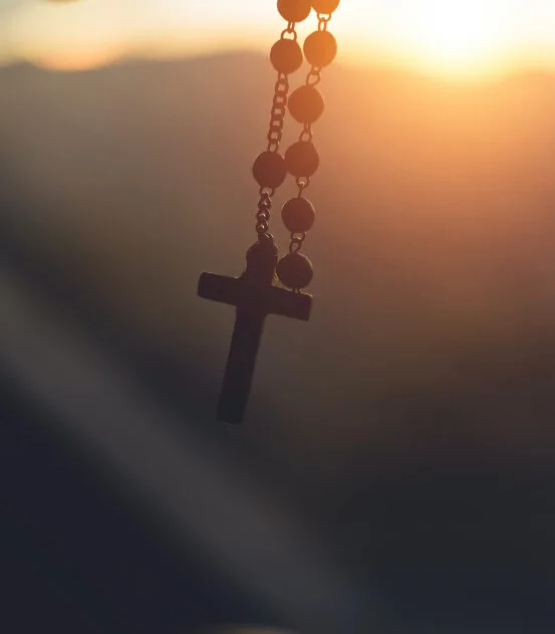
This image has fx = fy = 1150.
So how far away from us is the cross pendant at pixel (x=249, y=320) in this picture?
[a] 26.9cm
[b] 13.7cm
[a]
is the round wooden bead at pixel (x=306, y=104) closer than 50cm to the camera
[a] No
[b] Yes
[b]
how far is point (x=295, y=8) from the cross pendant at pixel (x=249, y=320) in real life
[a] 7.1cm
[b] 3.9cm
[a]
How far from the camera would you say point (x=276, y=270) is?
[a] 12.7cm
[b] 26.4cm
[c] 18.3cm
[b]
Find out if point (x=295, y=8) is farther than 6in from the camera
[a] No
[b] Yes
[b]
